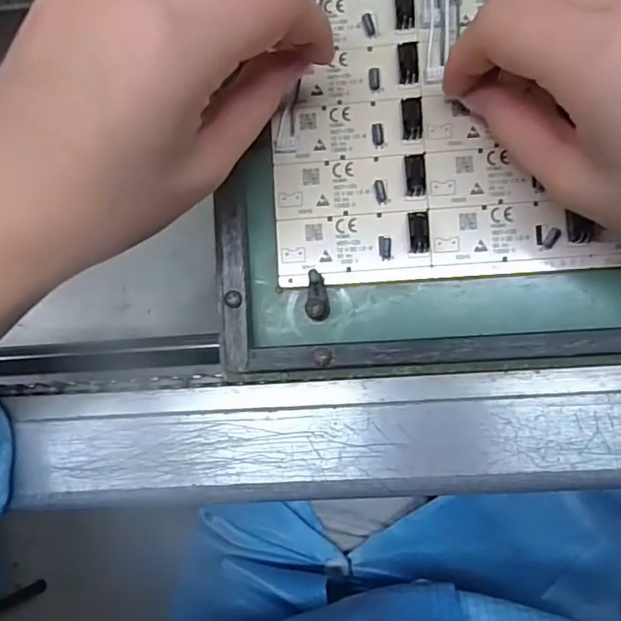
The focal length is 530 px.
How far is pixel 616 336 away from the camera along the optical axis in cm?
20.2

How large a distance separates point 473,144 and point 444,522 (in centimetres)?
31.4

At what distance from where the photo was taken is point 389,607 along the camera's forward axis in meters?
0.291

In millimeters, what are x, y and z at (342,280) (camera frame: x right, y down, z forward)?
(14, -13, 226)

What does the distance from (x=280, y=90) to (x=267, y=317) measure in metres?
0.090

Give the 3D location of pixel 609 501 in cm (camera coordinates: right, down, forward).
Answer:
(24.2, 15.4, 41.2)

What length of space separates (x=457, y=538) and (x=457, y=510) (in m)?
0.023

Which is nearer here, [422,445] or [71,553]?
[422,445]

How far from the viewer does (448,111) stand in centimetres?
22.2

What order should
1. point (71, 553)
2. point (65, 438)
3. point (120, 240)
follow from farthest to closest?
point (71, 553)
point (65, 438)
point (120, 240)

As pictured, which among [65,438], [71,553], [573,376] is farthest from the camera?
[71,553]

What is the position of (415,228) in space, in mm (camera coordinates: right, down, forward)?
(44, -34, 216)

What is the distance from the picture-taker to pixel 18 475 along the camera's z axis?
0.743 ft

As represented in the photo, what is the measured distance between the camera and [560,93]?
0.495 feet

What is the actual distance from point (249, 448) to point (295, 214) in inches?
3.95

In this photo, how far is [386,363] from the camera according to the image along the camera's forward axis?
0.697 ft

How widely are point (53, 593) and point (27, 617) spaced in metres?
0.056

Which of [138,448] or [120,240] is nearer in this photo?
[120,240]

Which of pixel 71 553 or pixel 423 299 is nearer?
pixel 423 299

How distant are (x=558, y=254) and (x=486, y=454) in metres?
0.087

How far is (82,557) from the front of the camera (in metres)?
1.026

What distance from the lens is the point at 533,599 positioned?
379mm

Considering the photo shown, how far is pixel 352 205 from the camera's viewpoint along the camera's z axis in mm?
227
